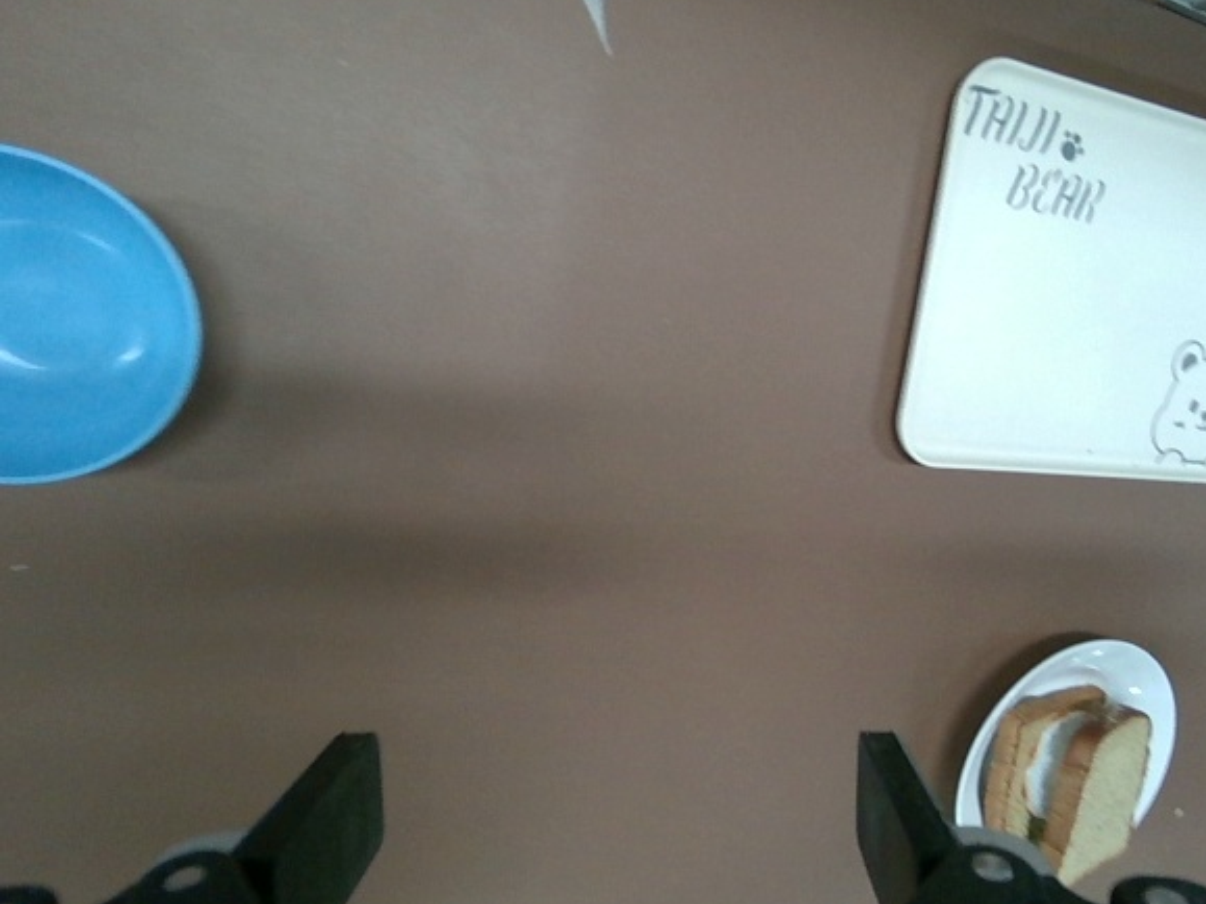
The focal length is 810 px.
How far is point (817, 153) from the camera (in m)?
0.482
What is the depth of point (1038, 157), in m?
0.535
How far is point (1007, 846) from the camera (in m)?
0.101
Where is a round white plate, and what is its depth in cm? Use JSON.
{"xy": [1121, 669], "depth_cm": 64.3}
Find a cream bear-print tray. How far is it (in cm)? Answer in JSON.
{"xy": [1127, 248], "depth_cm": 57.9}
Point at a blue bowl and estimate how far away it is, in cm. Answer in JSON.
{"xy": [98, 309], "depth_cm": 35.9}
